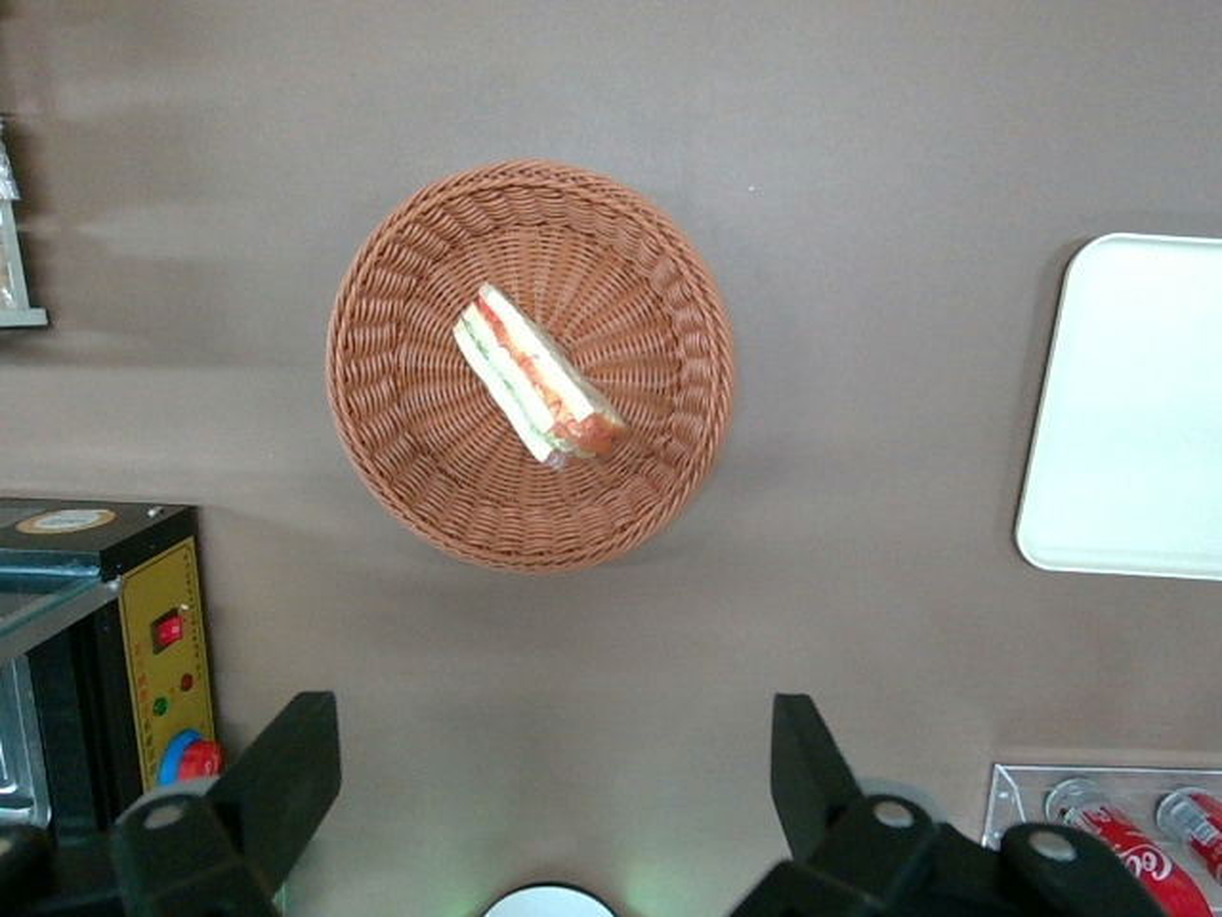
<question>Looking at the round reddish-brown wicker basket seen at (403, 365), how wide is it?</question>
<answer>292 mm</answer>
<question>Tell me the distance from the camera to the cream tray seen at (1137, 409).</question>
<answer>580 mm</answer>
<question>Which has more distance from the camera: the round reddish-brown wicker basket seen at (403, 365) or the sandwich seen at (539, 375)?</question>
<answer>the round reddish-brown wicker basket</answer>
